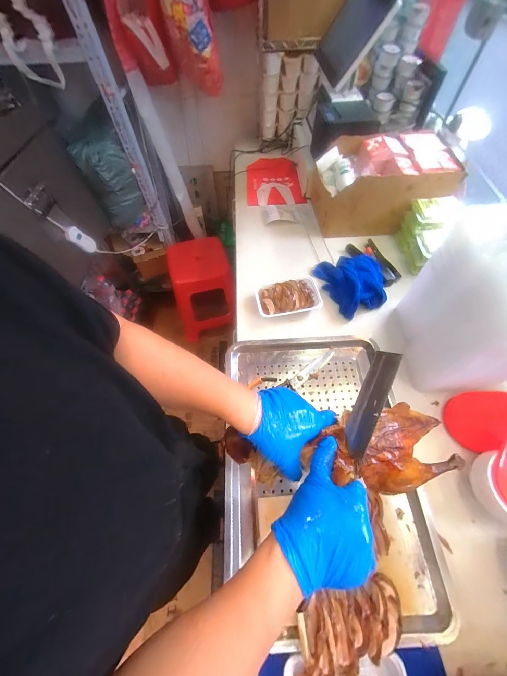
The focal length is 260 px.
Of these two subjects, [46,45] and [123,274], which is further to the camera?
[123,274]

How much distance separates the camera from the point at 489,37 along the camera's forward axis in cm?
57.6

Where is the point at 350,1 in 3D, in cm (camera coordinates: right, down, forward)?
(25.6, -88.3, 68.0)

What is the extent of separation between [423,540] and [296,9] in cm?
125.1

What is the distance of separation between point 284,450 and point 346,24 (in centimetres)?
103.7

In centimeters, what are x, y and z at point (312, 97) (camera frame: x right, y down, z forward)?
(20.6, -84.4, 90.7)

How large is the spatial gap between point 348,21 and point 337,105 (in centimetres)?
16.7

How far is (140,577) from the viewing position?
0.24m

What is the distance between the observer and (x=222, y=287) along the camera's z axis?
4.166ft

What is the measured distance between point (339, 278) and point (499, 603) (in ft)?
2.17

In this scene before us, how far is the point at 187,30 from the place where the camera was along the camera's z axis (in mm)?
851

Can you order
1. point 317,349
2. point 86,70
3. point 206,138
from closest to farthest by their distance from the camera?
point 317,349
point 86,70
point 206,138

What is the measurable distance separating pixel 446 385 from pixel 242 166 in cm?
110.8

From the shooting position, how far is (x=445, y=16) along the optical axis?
2.434ft

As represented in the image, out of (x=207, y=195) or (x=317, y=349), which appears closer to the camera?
(x=317, y=349)

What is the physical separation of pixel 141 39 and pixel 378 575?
180.2cm

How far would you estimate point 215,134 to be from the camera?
1.18 metres

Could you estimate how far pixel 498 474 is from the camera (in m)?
0.44

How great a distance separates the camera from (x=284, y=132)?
1.01 metres

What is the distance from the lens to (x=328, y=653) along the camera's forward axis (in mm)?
347

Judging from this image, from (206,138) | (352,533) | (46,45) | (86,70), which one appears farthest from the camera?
(206,138)

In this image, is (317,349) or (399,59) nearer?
(317,349)

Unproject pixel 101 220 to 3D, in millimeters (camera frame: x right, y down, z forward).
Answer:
(-706, -547, 1203)
